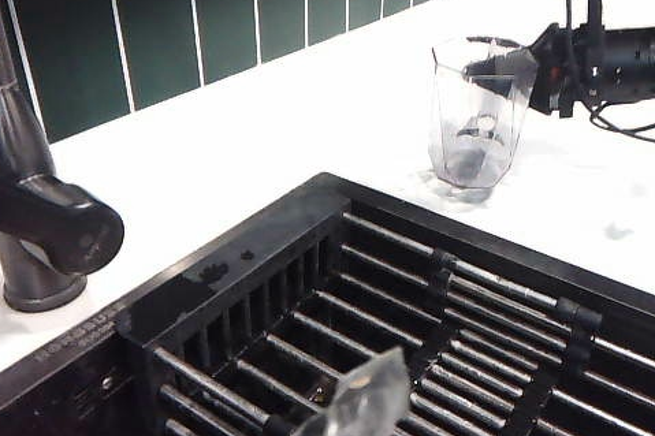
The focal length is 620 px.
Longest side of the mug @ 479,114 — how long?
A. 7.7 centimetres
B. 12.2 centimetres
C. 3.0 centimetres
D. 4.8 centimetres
B
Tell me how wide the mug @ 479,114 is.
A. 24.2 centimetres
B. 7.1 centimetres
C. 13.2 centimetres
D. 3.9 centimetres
B
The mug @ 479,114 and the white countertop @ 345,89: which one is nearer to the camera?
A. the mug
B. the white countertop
A
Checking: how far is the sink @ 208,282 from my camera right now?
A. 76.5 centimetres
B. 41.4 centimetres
B
